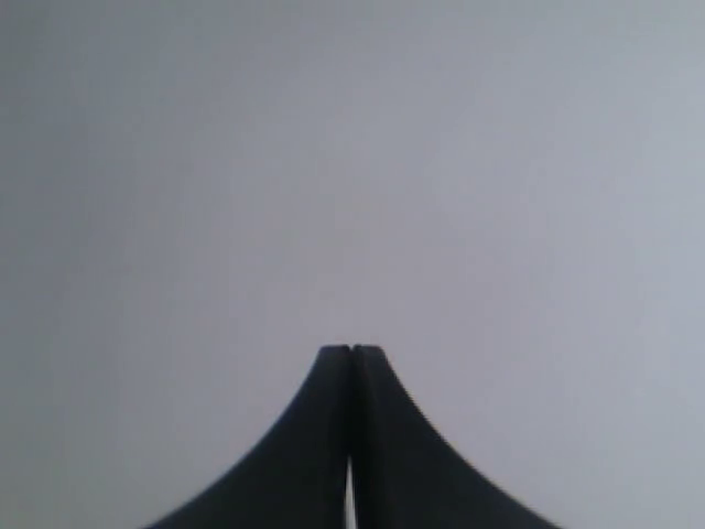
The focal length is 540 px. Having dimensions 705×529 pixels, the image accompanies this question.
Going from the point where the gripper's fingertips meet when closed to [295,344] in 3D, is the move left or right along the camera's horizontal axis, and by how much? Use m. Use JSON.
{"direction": "left", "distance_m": 0.045}

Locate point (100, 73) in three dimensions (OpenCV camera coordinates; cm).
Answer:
(-20.7, -13.8, 45.3)

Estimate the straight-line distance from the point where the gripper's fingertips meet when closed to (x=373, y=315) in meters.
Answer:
0.302

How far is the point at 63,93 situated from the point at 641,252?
1.551 feet

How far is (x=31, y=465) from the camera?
1.495 feet

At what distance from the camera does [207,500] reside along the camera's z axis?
6.3 centimetres

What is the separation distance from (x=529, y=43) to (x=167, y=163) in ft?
0.978

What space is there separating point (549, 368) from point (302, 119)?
10.48 inches

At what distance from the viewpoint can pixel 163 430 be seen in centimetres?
44.1

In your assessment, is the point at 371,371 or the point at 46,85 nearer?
the point at 371,371

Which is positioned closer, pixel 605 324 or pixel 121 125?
pixel 605 324

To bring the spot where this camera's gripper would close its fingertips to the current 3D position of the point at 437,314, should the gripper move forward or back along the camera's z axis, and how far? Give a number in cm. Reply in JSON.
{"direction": "forward", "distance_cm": 29.3}

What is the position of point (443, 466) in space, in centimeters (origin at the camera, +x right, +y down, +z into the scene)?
(1.2, 3.0, 7.3)

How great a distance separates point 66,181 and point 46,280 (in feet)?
0.276

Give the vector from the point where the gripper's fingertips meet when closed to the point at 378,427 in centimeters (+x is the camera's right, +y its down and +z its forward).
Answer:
(0.3, -0.3, -3.7)

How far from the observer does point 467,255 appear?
0.411 m

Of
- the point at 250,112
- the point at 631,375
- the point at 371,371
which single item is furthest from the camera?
the point at 250,112

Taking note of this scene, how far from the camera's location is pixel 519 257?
406 mm

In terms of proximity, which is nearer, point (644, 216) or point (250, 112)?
point (644, 216)

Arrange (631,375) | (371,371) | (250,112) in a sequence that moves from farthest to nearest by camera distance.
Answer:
1. (250,112)
2. (631,375)
3. (371,371)

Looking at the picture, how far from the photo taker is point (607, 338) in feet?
1.300

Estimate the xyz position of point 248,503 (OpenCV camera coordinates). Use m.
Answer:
(-0.012, 0.030, 0.062)

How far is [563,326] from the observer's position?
40.0 centimetres

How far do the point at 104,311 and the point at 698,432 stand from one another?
18.05 inches

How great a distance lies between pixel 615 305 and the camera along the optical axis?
0.396 m

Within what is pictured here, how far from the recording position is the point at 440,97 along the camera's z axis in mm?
417
